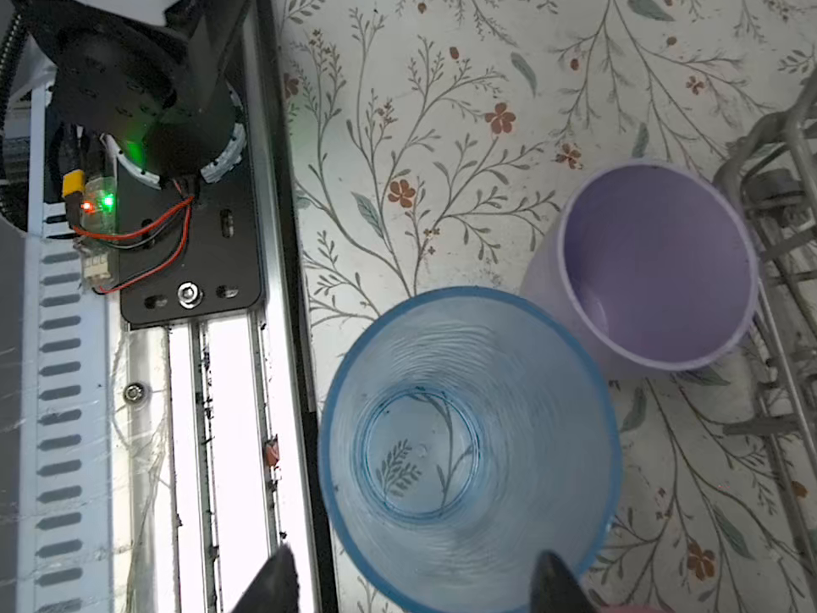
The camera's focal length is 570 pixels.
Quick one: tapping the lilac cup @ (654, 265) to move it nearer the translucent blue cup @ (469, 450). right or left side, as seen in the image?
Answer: Right
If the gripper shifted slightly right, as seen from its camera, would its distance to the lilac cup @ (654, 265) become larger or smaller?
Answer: Smaller
